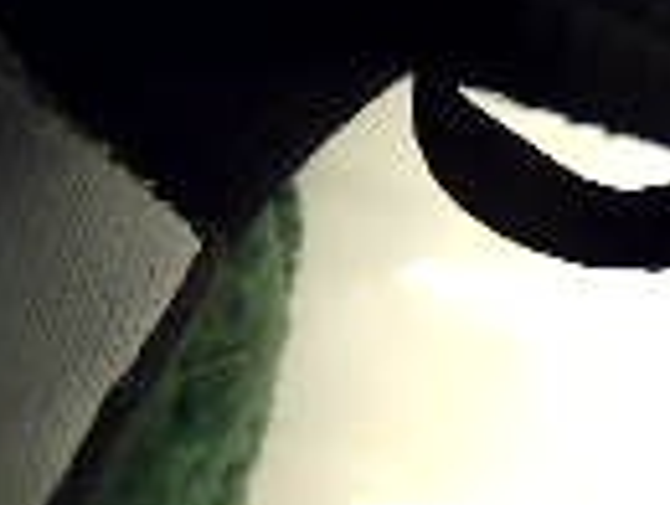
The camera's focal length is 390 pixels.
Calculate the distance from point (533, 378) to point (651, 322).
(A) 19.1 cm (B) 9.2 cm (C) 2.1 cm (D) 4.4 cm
D
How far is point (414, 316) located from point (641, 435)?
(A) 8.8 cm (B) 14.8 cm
A
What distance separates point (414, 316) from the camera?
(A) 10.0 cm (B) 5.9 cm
A
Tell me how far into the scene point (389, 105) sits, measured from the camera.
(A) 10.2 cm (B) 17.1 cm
A
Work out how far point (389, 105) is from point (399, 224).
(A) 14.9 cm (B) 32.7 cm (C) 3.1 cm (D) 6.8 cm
C
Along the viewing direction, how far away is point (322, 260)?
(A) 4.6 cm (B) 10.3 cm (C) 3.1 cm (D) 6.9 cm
B
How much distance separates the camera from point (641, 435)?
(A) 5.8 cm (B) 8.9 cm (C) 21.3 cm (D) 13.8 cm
B
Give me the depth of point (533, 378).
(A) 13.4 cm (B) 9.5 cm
B
